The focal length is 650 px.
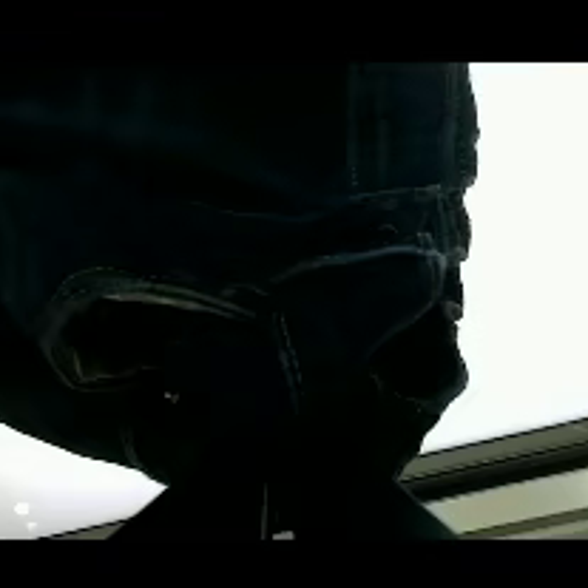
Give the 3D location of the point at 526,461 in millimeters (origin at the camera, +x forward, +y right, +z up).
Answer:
(385, 137, -99)

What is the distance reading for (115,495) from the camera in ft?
1.299

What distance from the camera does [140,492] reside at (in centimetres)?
39.6

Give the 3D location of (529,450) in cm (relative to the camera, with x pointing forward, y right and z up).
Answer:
(38.3, 13.7, -9.1)

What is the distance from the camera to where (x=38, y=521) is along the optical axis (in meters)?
0.404

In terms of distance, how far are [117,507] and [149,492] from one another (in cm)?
2.4

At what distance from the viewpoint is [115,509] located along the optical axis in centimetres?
39.9

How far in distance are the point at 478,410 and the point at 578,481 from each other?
77mm

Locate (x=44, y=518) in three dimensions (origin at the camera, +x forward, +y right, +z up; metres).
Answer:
(0.403, -0.160, -0.144)

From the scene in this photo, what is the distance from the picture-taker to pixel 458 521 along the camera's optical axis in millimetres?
396

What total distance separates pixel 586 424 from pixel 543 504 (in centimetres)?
5.7

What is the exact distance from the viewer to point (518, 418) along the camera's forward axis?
0.376 metres

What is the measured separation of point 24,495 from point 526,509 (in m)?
0.311

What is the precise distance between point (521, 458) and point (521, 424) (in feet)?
0.077

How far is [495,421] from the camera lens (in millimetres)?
376

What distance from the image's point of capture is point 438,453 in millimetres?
384

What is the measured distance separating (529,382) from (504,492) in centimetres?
7.3

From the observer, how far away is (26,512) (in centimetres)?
40.2
